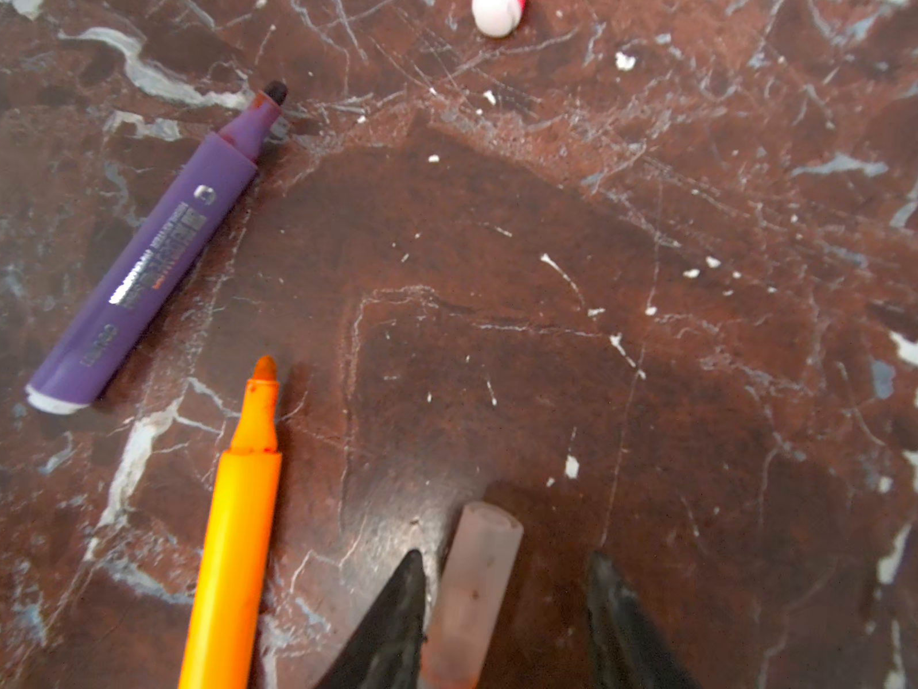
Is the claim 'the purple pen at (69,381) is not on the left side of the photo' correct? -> no
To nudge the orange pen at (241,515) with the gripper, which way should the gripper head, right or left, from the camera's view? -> left
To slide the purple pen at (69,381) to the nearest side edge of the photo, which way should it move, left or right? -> left
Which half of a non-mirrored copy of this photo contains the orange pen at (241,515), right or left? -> left
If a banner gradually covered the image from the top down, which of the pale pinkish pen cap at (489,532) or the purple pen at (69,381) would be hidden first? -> the purple pen
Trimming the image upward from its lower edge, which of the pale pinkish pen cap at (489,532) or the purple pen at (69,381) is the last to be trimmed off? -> the purple pen
